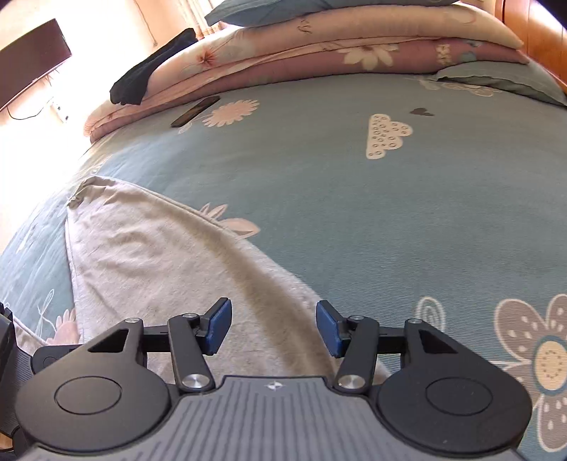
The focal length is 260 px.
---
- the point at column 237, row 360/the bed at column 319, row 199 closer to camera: point at column 237, row 360
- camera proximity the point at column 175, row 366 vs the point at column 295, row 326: point at column 175, row 366
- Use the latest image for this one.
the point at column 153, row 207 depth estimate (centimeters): 41
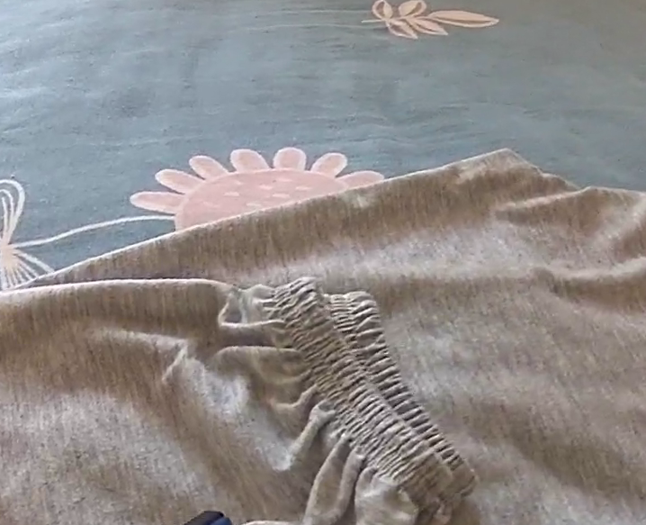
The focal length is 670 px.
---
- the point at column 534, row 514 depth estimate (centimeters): 24
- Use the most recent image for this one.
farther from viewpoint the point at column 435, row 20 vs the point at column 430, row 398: point at column 435, row 20
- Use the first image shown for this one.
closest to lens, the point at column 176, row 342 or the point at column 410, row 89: point at column 176, row 342
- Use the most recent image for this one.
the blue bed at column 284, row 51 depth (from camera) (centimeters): 51
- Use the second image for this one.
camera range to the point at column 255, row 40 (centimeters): 52
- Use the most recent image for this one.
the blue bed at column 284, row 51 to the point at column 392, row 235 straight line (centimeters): 24
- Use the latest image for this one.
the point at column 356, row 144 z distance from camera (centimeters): 42
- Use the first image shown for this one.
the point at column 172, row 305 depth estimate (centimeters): 27
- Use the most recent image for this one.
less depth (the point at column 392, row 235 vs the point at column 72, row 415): point at column 72, row 415
